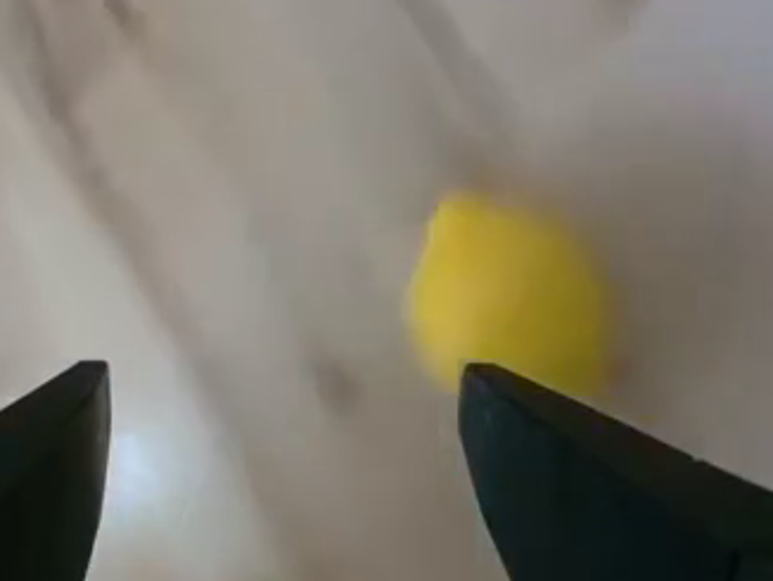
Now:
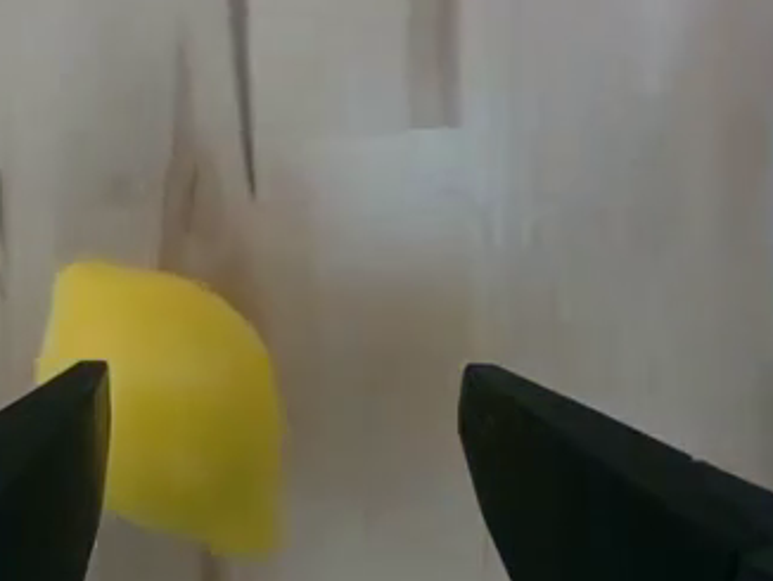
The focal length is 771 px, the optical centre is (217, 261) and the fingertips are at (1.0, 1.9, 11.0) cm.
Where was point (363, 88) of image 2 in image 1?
[556, 24]
